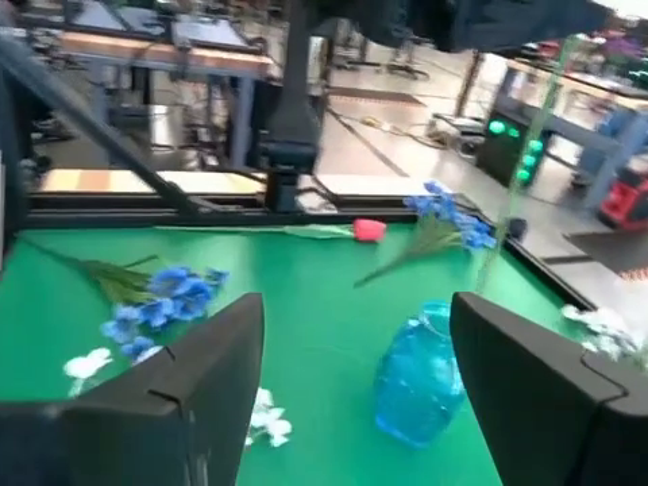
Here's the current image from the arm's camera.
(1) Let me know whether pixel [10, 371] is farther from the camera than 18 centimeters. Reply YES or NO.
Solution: YES
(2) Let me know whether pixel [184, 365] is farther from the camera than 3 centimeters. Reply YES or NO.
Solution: YES
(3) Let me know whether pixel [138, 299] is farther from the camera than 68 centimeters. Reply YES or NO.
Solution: NO
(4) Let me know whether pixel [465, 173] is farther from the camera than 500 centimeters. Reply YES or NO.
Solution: NO
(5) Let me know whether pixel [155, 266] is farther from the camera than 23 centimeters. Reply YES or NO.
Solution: YES
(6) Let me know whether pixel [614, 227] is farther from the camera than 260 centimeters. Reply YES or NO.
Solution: YES
